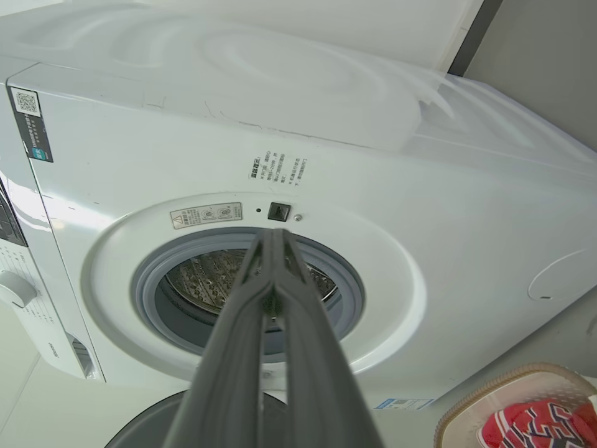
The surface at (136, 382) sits five hundred seventy-one millimetres from the camera.
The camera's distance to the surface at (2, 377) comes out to eight hundred ninety-one millimetres.
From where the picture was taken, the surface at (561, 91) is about five hundred fifty-seven millimetres away.
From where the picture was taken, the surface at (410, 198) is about three hundred nine millimetres away.
